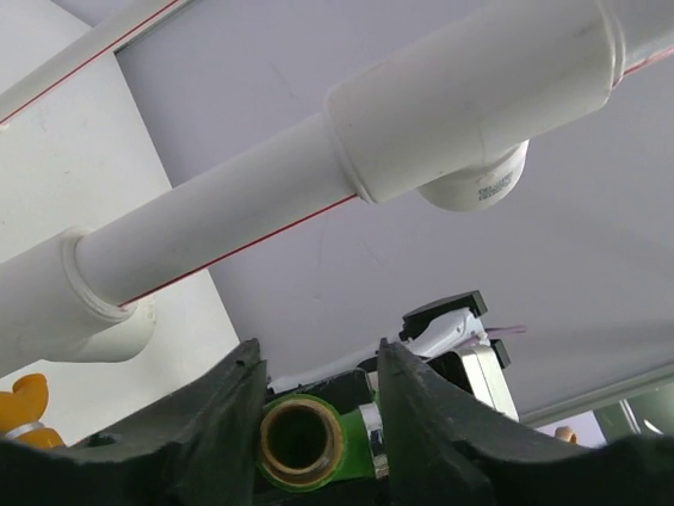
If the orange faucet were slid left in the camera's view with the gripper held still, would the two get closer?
no
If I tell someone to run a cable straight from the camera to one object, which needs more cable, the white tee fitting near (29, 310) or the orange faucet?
the orange faucet
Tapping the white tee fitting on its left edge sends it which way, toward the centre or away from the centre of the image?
toward the centre
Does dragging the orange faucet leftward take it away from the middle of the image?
yes
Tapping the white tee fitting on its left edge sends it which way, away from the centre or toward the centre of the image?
toward the centre
